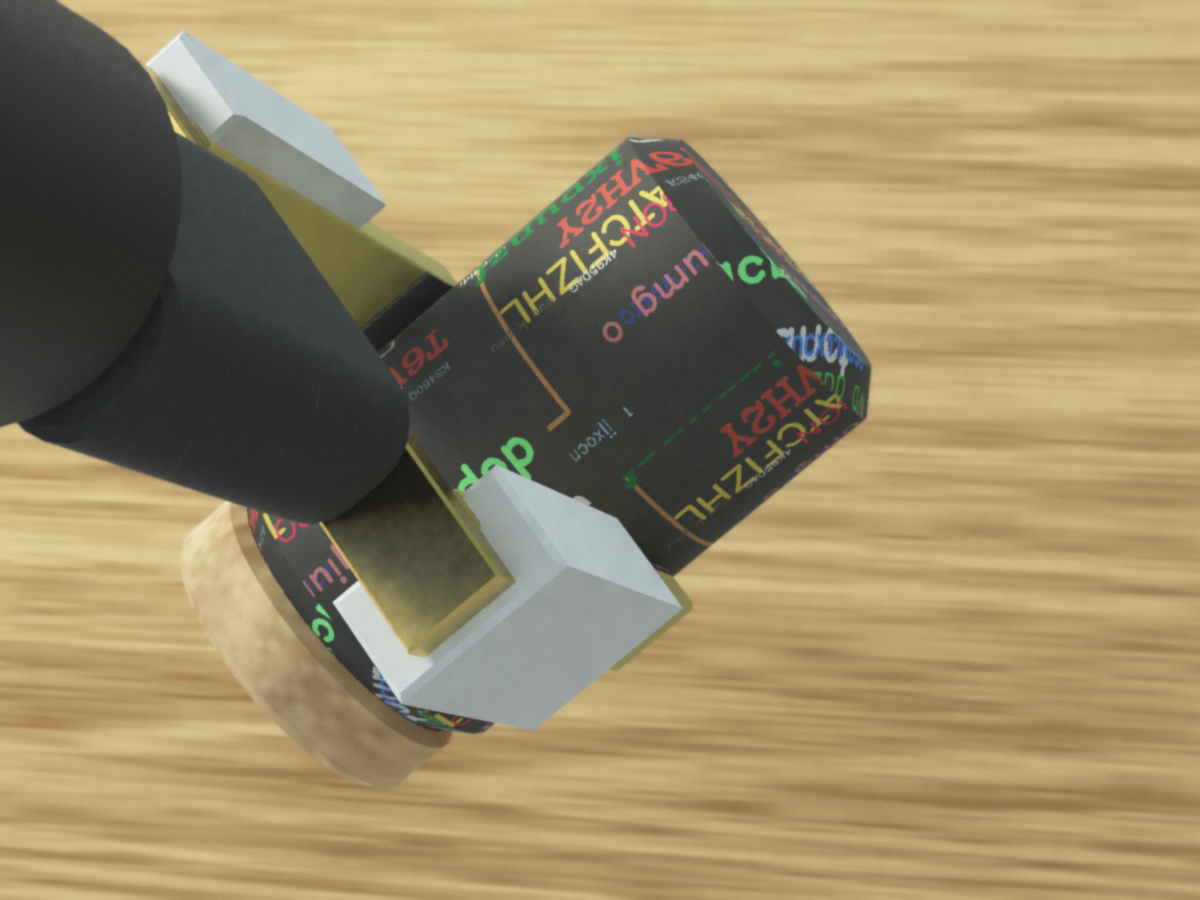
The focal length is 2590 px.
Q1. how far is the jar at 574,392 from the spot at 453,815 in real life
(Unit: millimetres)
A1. 445

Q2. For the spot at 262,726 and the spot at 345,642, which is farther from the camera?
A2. spot at 262,726

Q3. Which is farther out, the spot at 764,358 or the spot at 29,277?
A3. spot at 764,358

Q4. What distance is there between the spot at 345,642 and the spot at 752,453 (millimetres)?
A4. 72

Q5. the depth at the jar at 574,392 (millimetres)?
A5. 407

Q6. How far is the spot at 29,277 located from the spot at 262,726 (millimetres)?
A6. 590

